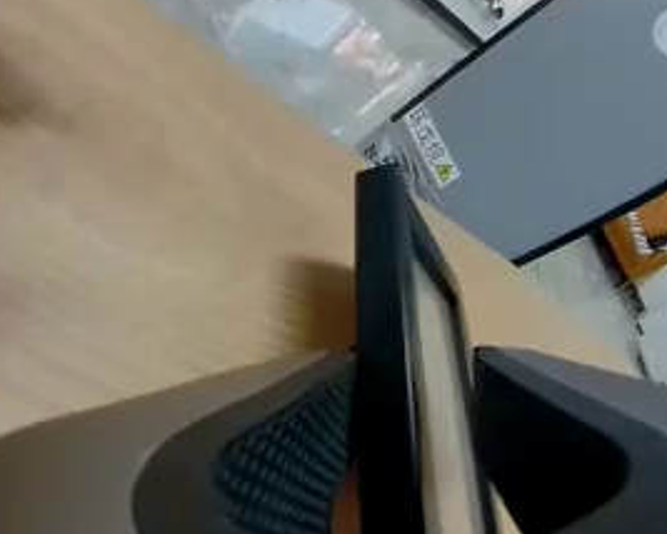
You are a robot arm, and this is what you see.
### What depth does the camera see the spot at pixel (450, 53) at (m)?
Roughly 2.121 m from the viewpoint.

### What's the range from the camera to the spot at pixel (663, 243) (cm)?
I'd estimate 255.3 cm.

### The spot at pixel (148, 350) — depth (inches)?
Approximately 4.4 in.

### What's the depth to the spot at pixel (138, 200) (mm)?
The camera is 123 mm from the spot at pixel (138, 200).

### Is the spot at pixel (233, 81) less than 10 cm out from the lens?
No.

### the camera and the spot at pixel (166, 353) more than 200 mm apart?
No.

